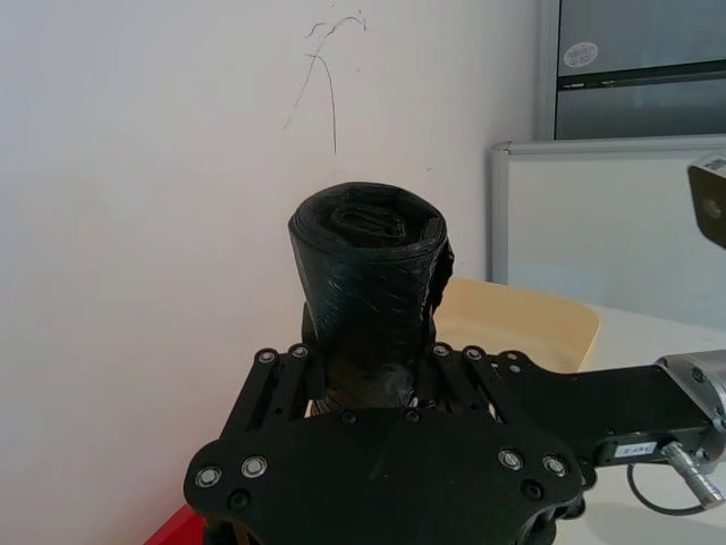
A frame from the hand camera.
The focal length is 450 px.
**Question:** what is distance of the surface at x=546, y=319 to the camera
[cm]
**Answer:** 61.0cm

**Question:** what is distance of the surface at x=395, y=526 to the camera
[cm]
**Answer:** 10.3cm

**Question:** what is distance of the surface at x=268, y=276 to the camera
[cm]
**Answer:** 48.7cm

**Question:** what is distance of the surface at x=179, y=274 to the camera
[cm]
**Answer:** 40.6cm

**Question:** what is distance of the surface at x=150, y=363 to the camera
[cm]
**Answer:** 39.9cm

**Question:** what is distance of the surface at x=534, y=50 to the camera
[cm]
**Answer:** 117.1cm

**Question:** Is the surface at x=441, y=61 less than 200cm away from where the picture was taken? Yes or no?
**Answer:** yes

